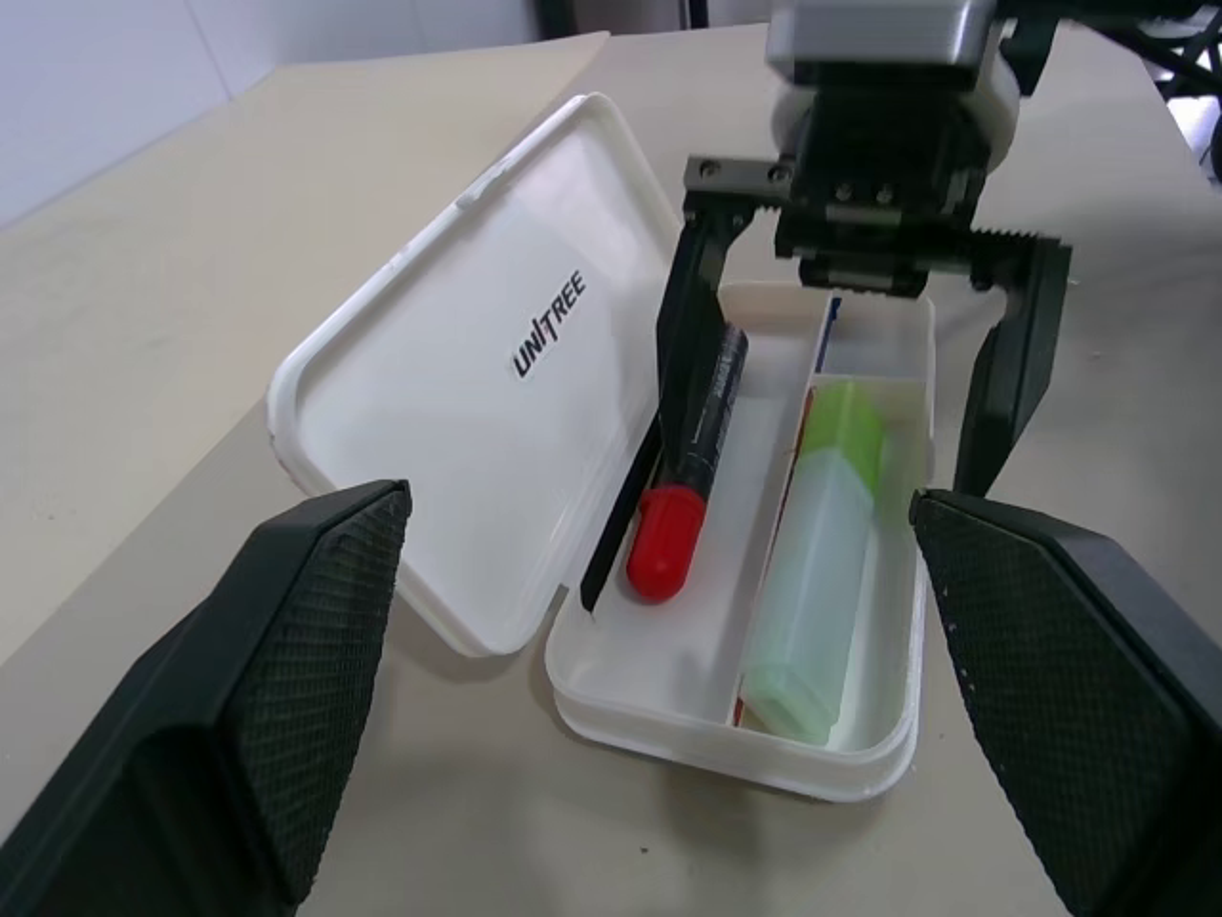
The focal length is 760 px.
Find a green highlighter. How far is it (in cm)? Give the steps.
Position in the image: (814, 566)
Opposite edges: (773, 551), (865, 569)
Apparent size = √((865 - 773)² + (569 - 551)²) = 94 px
Physical size ≈ 2.4 cm
Distance = focal length · physical size / apparent size = 760 · 2.4 / 94 = 19.4 cm
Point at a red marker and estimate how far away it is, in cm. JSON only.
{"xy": [682, 470], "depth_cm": 22.7}
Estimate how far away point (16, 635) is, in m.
0.24
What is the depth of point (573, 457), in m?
0.23
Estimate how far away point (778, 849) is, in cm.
15.4
